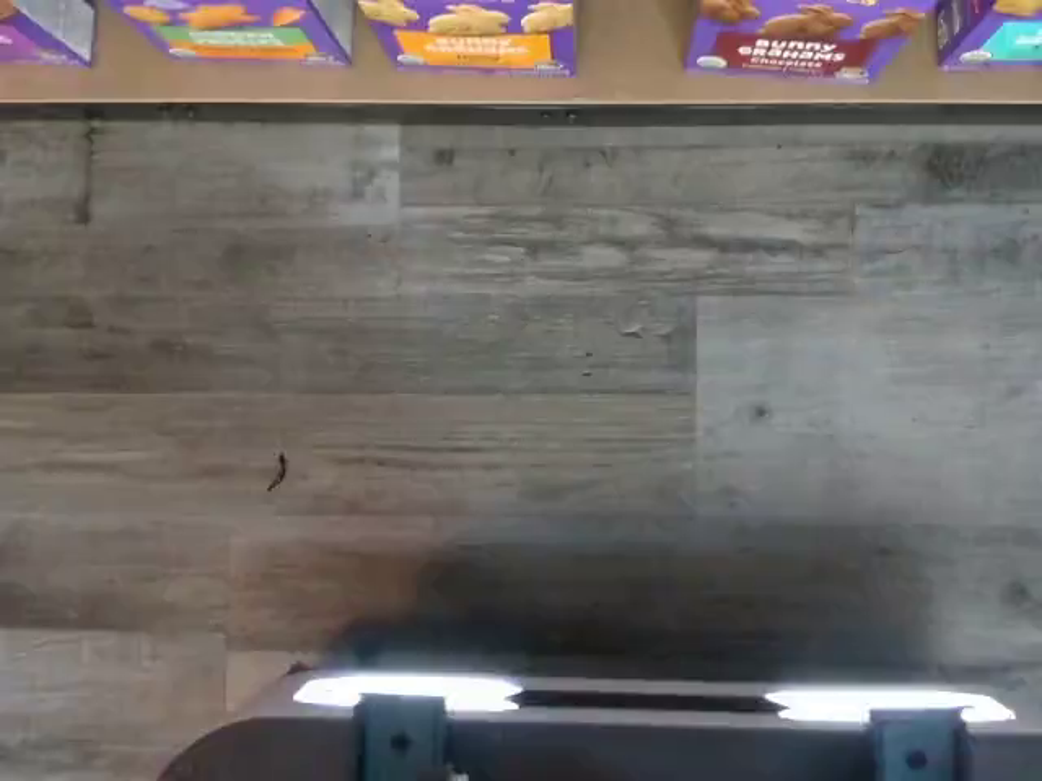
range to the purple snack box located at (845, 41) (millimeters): 655
